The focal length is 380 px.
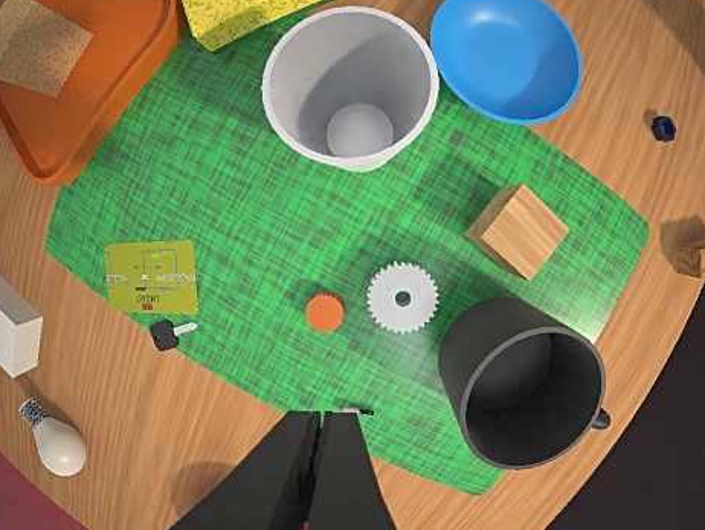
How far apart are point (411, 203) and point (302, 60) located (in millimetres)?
118

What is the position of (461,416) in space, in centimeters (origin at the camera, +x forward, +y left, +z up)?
(17.7, -5.5, -7.7)

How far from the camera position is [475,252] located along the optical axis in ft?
0.791

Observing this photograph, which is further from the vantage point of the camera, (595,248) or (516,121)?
(595,248)

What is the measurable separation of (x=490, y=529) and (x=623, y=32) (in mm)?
449

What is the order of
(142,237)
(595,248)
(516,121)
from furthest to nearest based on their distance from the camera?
(142,237), (595,248), (516,121)

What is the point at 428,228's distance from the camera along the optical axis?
241 mm

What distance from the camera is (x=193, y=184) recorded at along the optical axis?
247 millimetres

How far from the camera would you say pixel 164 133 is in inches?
9.62

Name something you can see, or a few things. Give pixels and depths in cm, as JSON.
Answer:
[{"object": "card", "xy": [151, 277], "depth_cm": 25.7}, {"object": "bolt", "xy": [354, 408], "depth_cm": 25.4}, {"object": "cup", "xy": [350, 87], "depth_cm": 20.6}, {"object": "cap", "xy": [325, 312], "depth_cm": 23.7}, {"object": "mug", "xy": [521, 382], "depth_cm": 24.6}, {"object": "gear", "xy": [406, 309], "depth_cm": 23.6}]

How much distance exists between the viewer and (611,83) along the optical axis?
0.218 metres

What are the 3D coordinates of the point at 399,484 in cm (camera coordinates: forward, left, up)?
(26.7, -3.6, -17.7)

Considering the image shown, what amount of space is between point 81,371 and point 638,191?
1.624ft

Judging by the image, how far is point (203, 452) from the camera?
0.275m

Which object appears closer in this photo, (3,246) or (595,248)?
(595,248)

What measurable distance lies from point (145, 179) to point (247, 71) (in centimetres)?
10.9

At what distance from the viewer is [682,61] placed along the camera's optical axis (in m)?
0.207

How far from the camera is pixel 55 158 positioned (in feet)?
0.818
